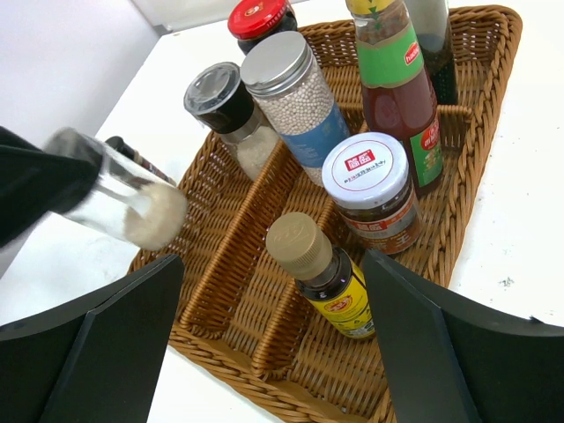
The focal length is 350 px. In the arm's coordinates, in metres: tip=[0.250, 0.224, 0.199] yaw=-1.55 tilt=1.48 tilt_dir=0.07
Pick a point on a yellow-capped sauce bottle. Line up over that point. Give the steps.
Yellow-capped sauce bottle: at (330, 279)
Going straight down, the gripper lands at: (338, 316)
Offset right in the picture ≈ 0.007 m (measured in the arm's xy plane; from this camera angle, the point appears left of the landing spot)
Offset up in the picture ≈ 0.011 m
Picture right, in the arm's axes = (cos(yaw), sin(yaw)) = (cos(-1.55), sin(-1.55)) = (0.021, -1.000)
Picture up, in the arm's axes = (-sin(yaw), cos(yaw)) = (1.000, 0.021)
Move = offset right * picture right + offset up * picture up = 0.007 * (0.021, -1.000) + 0.011 * (1.000, 0.021) = (0.011, -0.007) m
Target = tip + move = (0.250, 0.224) + (0.011, -0.007) = (0.261, 0.217) m
Distance to move = sqrt(0.011^2 + (-0.007)^2) = 0.013 m
Lined up before moving (within 0.02 m)? 0.013 < 0.02, so yes
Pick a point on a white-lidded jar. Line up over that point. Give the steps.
White-lidded jar: at (367, 181)
Going straight down, the gripper lands at: (338, 316)
Offset right in the picture ≈ 0.034 m
Offset up in the picture ≈ 0.085 m
Picture right, in the arm's axes = (cos(yaw), sin(yaw)) = (cos(-1.55), sin(-1.55)) = (0.021, -1.000)
Picture up, in the arm's axes = (-sin(yaw), cos(yaw)) = (1.000, 0.021)
Move = offset right * picture right + offset up * picture up = 0.034 * (0.021, -1.000) + 0.085 * (1.000, 0.021) = (0.086, -0.032) m
Target = tip + move = (0.250, 0.224) + (0.086, -0.032) = (0.336, 0.192) m
Distance to move = sqrt(0.086^2 + (-0.032)^2) = 0.092 m
Lined up before moving (within 0.02 m)? 0.092 >= 0.02, so no
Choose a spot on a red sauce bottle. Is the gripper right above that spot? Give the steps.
Red sauce bottle: at (398, 94)
Going straight down, the gripper lands at: (338, 316)
Offset right in the picture ≈ 0.070 m
Offset up in the picture ≈ 0.128 m
Picture right, in the arm's axes = (cos(yaw), sin(yaw)) = (cos(-1.55), sin(-1.55)) = (0.021, -1.000)
Picture up, in the arm's axes = (-sin(yaw), cos(yaw)) = (1.000, 0.021)
Move = offset right * picture right + offset up * picture up = 0.070 * (0.021, -1.000) + 0.128 * (1.000, 0.021) = (0.129, -0.067) m
Target = tip + move = (0.250, 0.224) + (0.129, -0.067) = (0.379, 0.157) m
Distance to move = sqrt(0.129^2 + (-0.067)^2) = 0.145 m
Lined up (within 0.02 m)? 0.145 >= 0.02, so no
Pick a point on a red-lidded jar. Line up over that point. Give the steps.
Red-lidded jar: at (256, 19)
Going straight down, the gripper lands at: (338, 316)
Offset right in the picture ≈ -0.034 m
Offset up in the picture ≈ 0.279 m
Picture right, in the arm's axes = (cos(yaw), sin(yaw)) = (cos(-1.55), sin(-1.55)) = (0.021, -1.000)
Picture up, in the arm's axes = (-sin(yaw), cos(yaw)) = (1.000, 0.021)
Move = offset right * picture right + offset up * picture up = -0.034 * (0.021, -1.000) + 0.279 * (1.000, 0.021) = (0.278, 0.040) m
Target = tip + move = (0.250, 0.224) + (0.278, 0.040) = (0.528, 0.264) m
Distance to move = sqrt(0.278^2 + 0.040^2) = 0.281 m
Lined up before moving (within 0.02 m)? 0.281 >= 0.02, so no
